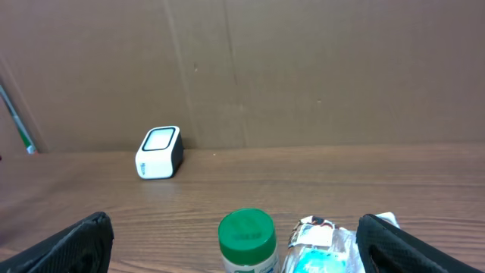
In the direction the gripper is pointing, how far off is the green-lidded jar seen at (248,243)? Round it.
0.11 metres from the fingertips.
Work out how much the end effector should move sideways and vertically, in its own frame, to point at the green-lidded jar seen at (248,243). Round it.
Shift 0.01 metres right and 0.14 metres down.
